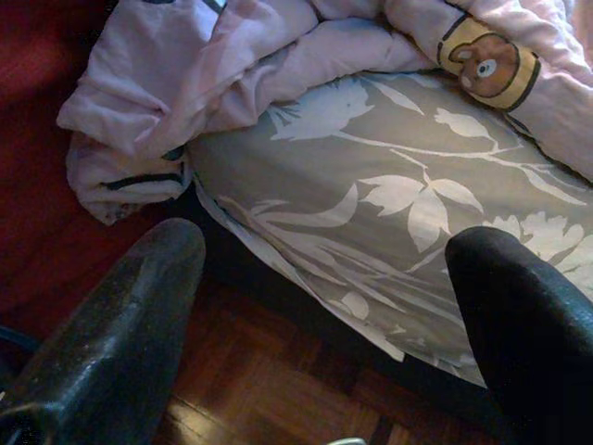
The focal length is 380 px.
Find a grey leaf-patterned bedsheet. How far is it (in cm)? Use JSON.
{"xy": [355, 178], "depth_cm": 30.1}
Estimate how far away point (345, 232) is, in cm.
33.0
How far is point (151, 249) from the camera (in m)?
0.08
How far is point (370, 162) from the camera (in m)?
0.30
